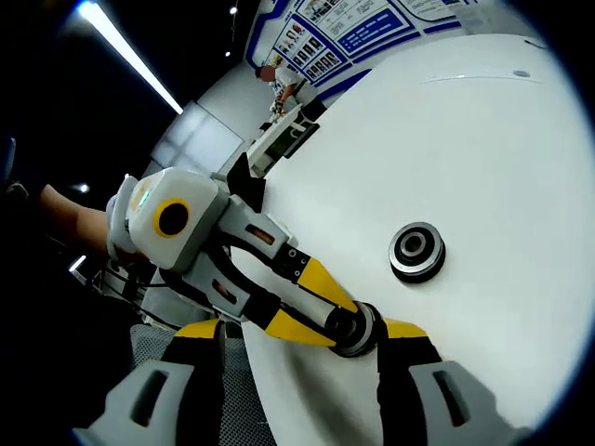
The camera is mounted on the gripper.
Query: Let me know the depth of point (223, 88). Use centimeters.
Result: roughly 314.6 centimeters
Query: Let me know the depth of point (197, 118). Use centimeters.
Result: roughly 322.5 centimeters
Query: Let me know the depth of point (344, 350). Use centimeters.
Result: roughly 11.2 centimeters
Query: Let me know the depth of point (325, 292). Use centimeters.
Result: roughly 12.2 centimeters
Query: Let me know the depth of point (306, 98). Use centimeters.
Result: roughly 183.3 centimeters
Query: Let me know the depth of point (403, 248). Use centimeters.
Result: roughly 12.4 centimeters
